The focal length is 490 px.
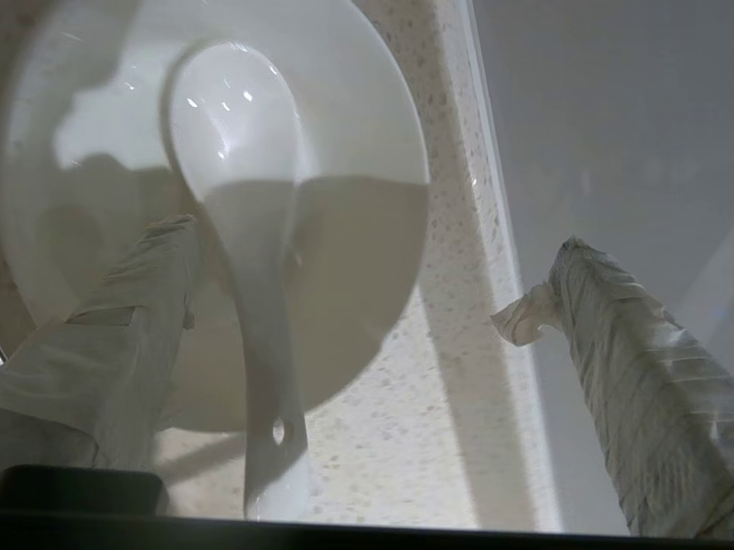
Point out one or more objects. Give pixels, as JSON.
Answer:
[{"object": "speckled counter", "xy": [375, 444]}, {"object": "white bowl", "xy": [358, 114]}, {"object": "white spoon", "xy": [237, 129]}]

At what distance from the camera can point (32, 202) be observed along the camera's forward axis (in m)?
0.125

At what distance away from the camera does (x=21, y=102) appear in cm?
12.1

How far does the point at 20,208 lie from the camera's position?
0.407ft

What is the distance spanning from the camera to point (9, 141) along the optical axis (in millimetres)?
122

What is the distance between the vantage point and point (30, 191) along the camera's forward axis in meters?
0.125
